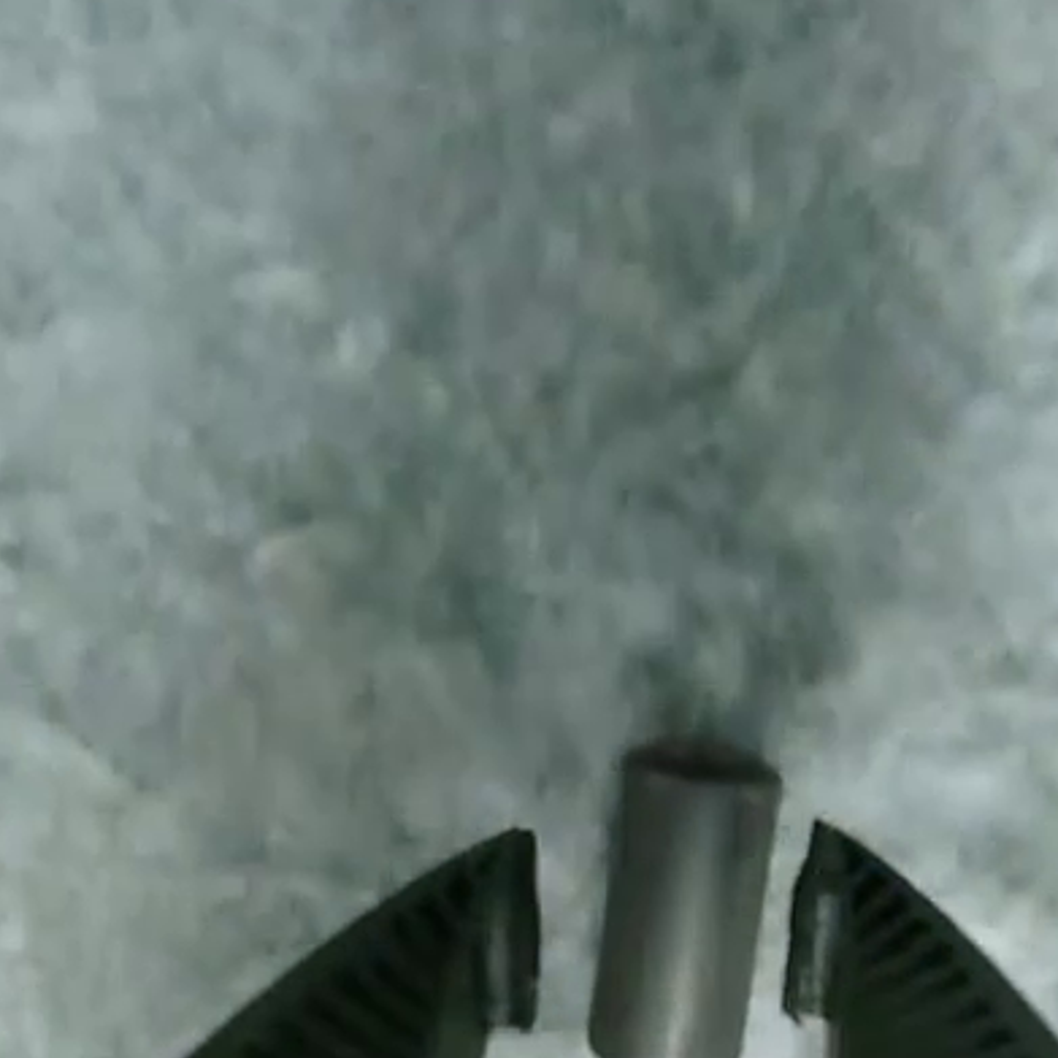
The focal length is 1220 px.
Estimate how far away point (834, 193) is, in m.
0.128
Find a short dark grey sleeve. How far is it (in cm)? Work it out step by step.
Pixel: (685, 910)
Endpoints: (603, 898), (758, 923)
Span in the image = √((758 - 603)² + (923 - 898)²) = 157 px
True span ≈ 1.7 cm
Depth = focal length × true span / span in the image = 1220 × 1.7 / 157 = 13.2 cm
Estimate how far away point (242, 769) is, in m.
0.138
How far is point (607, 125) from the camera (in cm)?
12.6
